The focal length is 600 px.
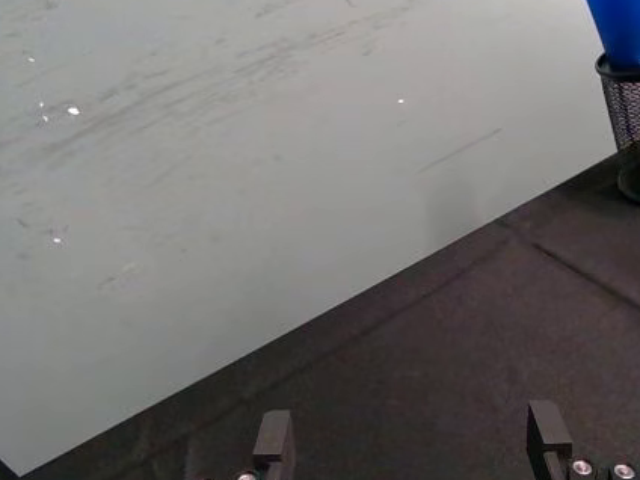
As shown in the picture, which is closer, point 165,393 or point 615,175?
point 615,175

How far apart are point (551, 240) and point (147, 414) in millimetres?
310

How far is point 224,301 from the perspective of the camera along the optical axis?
74.2cm

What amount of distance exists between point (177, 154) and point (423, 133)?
28.5 cm

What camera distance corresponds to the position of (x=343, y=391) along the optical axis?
0.372 meters

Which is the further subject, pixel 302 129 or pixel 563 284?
pixel 302 129

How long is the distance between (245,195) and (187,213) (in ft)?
0.218

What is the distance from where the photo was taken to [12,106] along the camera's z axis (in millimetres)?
614

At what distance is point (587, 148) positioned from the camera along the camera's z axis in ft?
2.506

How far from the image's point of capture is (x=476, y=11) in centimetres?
66.0

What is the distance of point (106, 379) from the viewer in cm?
75.1

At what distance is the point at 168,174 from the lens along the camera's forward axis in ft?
2.195

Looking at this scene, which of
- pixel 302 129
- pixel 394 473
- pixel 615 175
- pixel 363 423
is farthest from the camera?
pixel 302 129

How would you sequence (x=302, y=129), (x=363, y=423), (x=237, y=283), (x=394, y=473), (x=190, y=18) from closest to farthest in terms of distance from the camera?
(x=394, y=473) → (x=363, y=423) → (x=190, y=18) → (x=302, y=129) → (x=237, y=283)

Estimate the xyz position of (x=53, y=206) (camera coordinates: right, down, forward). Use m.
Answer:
(-0.279, -0.037, 0.660)

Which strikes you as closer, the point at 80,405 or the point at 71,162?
the point at 71,162

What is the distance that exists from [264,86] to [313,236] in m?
0.189

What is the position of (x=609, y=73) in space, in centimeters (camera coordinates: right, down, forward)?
(18.7, -10.8, 36.1)

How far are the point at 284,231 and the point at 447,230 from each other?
213 mm

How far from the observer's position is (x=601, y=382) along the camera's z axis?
0.947 feet

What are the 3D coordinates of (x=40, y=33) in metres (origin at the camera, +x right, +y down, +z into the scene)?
(-0.270, -0.201, 0.593)

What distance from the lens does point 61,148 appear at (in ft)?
2.096

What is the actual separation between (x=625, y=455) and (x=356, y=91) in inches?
19.85
